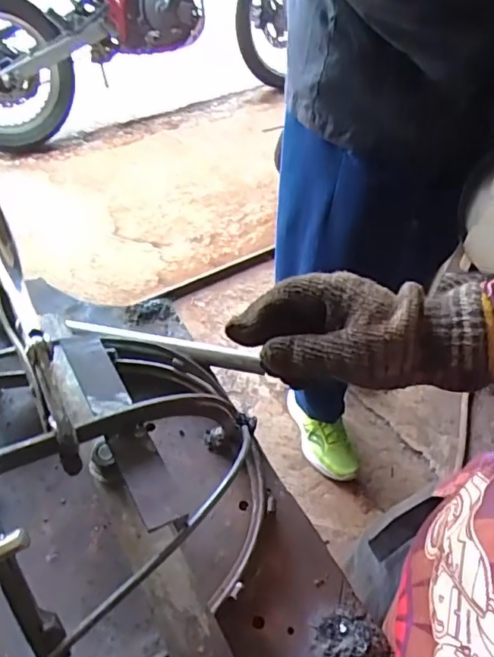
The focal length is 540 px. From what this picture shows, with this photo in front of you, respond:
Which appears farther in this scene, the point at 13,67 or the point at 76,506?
the point at 13,67

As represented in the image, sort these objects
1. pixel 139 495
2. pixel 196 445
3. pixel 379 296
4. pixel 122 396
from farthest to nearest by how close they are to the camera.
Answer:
pixel 196 445 → pixel 379 296 → pixel 122 396 → pixel 139 495

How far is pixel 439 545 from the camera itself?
11.48 inches

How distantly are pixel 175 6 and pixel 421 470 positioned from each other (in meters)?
2.041

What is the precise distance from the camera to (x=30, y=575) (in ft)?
1.167

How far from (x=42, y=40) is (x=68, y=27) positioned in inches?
4.64

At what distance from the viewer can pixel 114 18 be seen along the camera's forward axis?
2322 mm

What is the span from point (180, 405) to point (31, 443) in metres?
0.095

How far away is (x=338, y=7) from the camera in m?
0.631

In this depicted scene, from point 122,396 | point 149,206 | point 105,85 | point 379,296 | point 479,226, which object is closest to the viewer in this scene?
point 122,396

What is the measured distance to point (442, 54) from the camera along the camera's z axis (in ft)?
1.994

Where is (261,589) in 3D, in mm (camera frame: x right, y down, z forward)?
(10, 177, 362)

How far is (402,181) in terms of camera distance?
0.847 m

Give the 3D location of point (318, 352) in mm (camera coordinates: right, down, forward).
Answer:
(48, 17, 372)

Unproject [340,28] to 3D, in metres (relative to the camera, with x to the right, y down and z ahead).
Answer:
(0.108, -0.348, 0.647)

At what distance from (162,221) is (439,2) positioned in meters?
1.465

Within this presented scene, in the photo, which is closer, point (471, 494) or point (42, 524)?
point (471, 494)

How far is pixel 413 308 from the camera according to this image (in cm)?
37.1

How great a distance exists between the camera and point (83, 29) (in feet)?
7.510

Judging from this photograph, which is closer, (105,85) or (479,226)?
(479,226)

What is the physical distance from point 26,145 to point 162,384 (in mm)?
2431

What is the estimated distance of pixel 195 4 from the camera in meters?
2.430

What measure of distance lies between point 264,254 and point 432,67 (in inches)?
43.87
